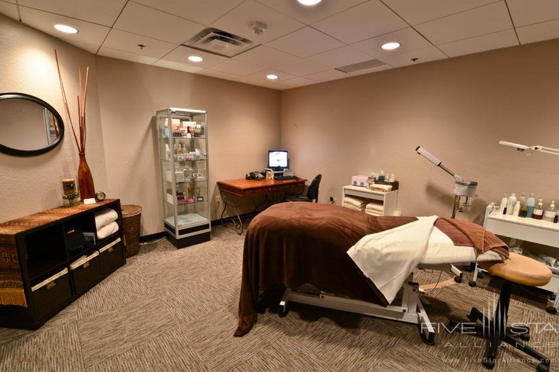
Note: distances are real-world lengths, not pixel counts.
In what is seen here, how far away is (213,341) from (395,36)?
2961 mm

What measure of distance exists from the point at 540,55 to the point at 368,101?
5.61 feet

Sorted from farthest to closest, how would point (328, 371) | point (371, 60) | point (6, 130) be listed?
point (371, 60) > point (6, 130) > point (328, 371)

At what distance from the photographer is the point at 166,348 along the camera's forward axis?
5.73 ft

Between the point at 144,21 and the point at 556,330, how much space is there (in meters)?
4.12

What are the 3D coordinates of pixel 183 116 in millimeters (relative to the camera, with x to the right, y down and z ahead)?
(-1335, -957, 3442)

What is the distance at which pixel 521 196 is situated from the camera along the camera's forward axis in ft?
8.39

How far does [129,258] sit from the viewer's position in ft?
9.98

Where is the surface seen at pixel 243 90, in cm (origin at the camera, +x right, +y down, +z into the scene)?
(-61, -165, 429)

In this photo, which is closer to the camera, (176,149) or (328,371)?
(328,371)

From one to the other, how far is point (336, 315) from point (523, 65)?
2.98 metres

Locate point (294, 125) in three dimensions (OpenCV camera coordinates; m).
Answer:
(0.29, -1.15, 4.71)

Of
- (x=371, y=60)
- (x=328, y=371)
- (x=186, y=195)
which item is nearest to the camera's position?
(x=328, y=371)

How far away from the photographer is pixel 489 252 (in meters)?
1.62

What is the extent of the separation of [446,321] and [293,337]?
1.27m

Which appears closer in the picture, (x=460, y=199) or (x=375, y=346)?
(x=375, y=346)

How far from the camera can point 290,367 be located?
1622 mm

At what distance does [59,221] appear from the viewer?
2.06 meters

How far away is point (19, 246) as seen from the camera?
5.75ft

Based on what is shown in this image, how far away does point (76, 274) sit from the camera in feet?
7.33

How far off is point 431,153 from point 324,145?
1.63 m

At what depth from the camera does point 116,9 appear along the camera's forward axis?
1819 mm

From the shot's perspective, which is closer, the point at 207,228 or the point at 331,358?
the point at 331,358
